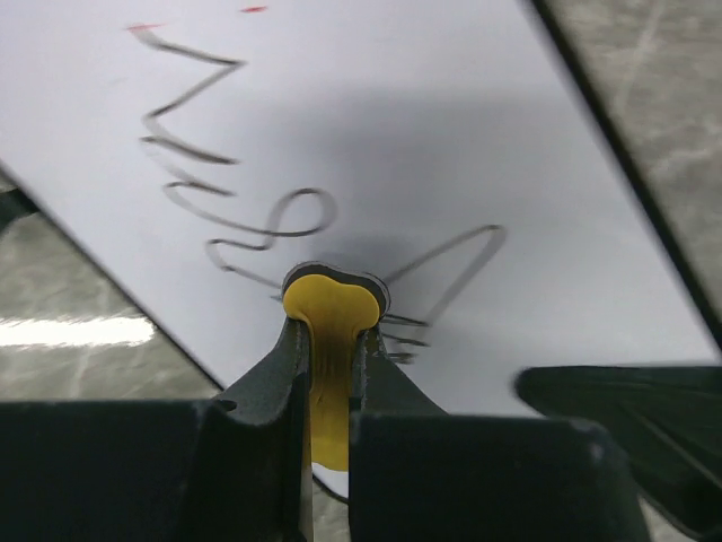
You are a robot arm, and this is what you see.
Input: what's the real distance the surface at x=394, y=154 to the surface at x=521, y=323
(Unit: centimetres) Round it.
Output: approx 8 centimetres
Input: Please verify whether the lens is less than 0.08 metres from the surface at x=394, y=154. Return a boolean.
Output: false
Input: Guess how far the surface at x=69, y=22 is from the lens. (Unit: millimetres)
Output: 183 millimetres, roughly.
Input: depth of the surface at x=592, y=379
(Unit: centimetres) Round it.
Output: Looks like 16 centimetres.
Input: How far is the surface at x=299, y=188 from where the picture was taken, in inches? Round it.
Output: Somewhere near 7 inches.
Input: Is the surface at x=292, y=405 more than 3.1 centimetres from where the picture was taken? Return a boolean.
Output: true
